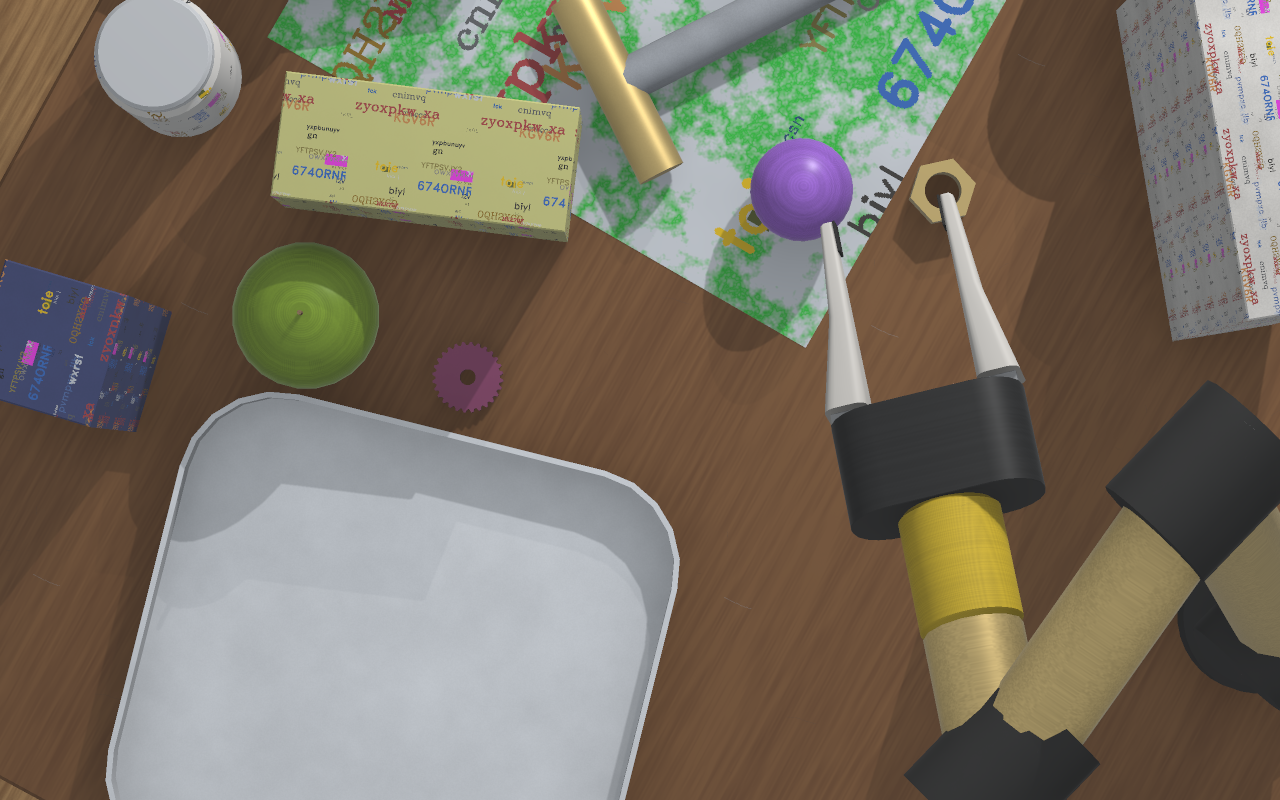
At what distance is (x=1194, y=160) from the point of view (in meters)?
2.198

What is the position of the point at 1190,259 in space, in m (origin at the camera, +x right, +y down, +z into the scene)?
(0.290, -0.074, 2.275)

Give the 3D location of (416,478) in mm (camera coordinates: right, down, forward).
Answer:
(-124, 44, 2402)

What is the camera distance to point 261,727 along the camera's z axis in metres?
2.399

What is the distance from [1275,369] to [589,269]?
38.6 cm

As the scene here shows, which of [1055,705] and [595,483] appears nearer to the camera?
[1055,705]

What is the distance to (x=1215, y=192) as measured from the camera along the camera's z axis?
2.143 m

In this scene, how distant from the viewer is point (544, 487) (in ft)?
7.880

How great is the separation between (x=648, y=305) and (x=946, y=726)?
0.438 m

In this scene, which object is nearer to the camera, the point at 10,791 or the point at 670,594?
the point at 670,594

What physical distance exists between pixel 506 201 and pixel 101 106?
25.6cm

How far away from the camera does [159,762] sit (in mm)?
2399

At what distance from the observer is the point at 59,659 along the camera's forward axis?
2.403 m

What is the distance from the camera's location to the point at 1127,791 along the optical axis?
2.401 meters

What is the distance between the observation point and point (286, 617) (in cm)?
240.0

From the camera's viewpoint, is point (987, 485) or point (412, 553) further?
point (412, 553)

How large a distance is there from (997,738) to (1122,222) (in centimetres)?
47.5
